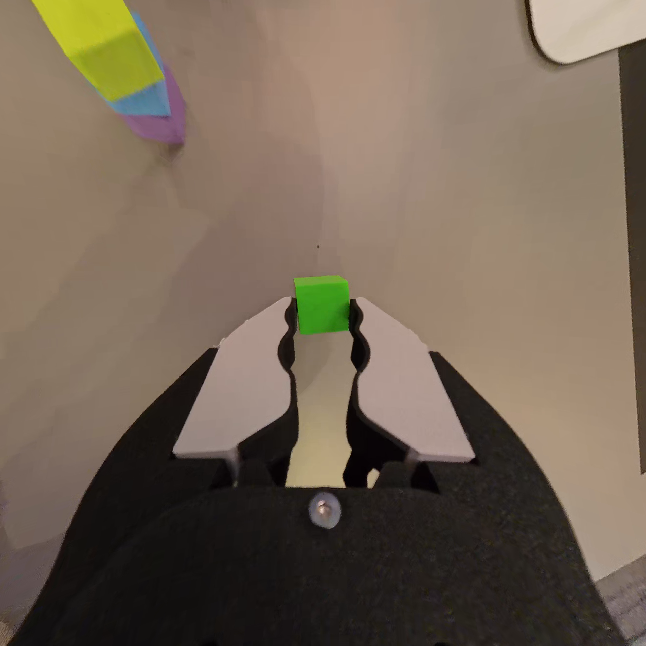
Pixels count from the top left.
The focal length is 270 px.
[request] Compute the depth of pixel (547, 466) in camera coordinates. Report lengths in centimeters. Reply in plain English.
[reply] Seen from the camera, pixel (547, 466) lies at a depth of 26.7 centimeters.
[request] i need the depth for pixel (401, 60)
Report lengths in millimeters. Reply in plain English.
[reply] Pixel (401, 60) sits 177 millimeters from the camera.
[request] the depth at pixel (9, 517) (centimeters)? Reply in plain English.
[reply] The distance from the camera to pixel (9, 517) is 18.4 centimeters.
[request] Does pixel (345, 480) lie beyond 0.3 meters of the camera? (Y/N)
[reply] N
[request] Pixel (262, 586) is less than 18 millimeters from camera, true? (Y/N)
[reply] N
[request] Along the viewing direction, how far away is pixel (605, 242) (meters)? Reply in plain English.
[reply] Along the camera's viewing axis, pixel (605, 242) is 0.231 meters out.
